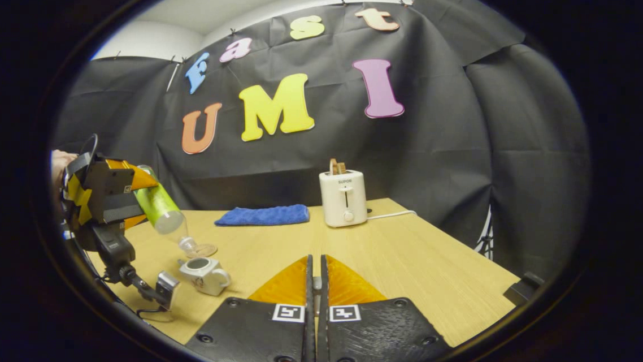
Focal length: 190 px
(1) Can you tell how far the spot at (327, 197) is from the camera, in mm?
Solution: 489 mm
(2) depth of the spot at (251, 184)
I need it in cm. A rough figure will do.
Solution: 75 cm
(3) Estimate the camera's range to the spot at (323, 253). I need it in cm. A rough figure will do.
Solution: 35 cm
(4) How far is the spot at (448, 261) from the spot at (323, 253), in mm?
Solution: 245 mm
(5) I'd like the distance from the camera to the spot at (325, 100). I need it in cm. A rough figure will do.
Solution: 66 cm
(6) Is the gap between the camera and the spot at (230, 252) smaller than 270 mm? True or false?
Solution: false
